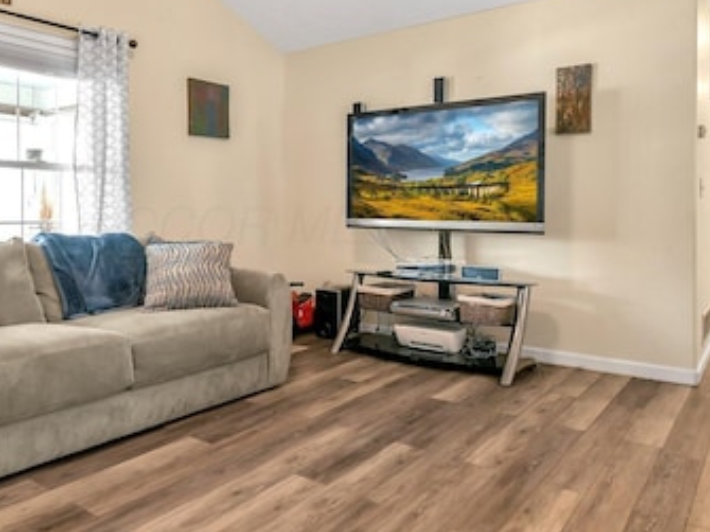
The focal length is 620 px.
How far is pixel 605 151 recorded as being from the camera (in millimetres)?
3906

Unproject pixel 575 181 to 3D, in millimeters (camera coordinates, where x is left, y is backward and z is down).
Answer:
(-1306, -4008, -532)

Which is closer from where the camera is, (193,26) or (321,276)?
(193,26)

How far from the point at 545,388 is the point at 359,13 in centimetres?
277

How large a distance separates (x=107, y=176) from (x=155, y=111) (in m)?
0.68

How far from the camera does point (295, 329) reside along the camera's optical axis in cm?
476

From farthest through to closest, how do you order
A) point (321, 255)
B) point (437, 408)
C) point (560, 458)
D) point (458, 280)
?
point (321, 255) > point (458, 280) > point (437, 408) > point (560, 458)

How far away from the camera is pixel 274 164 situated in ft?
16.6

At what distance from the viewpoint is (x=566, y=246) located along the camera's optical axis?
4.08 metres

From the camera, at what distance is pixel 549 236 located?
4.12 metres

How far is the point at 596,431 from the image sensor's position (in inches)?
117

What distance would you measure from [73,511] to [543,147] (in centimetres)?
306

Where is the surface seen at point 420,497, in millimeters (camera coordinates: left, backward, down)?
(-203, -2224, 777)

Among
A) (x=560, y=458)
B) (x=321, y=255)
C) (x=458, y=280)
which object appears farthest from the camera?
(x=321, y=255)

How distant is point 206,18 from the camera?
14.1 ft

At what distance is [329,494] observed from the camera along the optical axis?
219 cm

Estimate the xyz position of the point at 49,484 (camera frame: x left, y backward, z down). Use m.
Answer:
(1.10, -2.14, 0.79)

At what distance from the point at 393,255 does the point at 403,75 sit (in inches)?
52.0

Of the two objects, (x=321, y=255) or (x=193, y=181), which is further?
(x=321, y=255)

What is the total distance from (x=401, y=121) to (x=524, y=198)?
0.96m

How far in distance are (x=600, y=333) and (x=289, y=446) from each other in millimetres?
2251

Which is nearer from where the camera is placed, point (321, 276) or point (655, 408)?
point (655, 408)

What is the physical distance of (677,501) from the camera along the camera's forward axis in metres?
2.32
